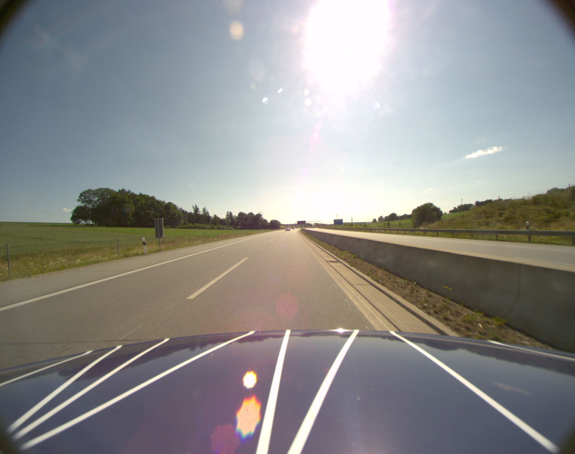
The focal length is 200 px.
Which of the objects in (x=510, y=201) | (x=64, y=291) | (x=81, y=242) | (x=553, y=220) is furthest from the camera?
(x=81, y=242)

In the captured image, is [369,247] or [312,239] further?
[312,239]

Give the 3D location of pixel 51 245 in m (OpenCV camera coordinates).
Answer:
(-33.11, 2.25, 28.23)

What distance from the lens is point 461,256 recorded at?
888 centimetres

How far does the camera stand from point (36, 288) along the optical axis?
244 inches

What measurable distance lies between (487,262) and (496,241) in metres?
10.6

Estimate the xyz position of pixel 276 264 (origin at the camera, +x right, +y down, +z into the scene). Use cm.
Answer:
(-56, 157, 895)

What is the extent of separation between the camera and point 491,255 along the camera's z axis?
29.8 feet

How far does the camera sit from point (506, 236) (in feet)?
55.4

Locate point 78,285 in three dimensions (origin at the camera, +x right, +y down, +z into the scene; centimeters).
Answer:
(-663, 178, 637)

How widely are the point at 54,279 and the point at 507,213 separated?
106 ft

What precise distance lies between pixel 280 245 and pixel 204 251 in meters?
6.14

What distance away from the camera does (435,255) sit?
9330mm

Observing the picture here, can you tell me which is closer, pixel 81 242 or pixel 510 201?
pixel 510 201

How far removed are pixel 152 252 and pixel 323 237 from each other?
1454cm

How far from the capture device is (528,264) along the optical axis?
6.89 meters

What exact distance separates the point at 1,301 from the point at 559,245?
23372 millimetres

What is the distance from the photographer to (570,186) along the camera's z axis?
649 inches

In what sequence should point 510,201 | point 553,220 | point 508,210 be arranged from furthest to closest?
1. point 510,201
2. point 508,210
3. point 553,220

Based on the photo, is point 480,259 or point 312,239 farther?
point 312,239

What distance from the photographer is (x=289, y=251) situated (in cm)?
1337

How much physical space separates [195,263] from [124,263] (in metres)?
4.10

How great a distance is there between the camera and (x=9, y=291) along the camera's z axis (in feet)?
19.6
